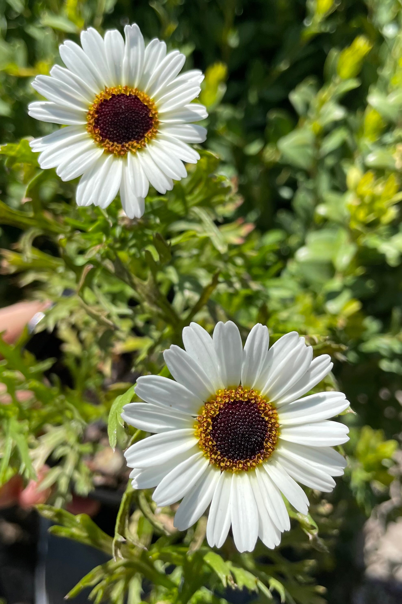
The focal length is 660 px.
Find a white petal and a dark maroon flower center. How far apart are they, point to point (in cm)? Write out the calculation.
White petal: pixel (243, 513), depth: about 15.1 cm
Dark maroon flower center: pixel (123, 119), depth: about 16.9 cm
Gap in the image plane: about 9.9 cm
Depth gap = 16.9 - 15.1 = 1.8 cm
Distance = sqrt(gap in the image plane^2 + depth gap^2) = sqrt(9.9^2 + 1.8^2) = 10.1 cm
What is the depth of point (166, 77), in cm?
17.0
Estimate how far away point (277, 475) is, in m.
0.154
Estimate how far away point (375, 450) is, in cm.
21.9
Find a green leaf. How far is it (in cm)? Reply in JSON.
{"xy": [117, 416], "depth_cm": 15.5}
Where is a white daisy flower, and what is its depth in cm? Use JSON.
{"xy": [237, 433], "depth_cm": 15.9}
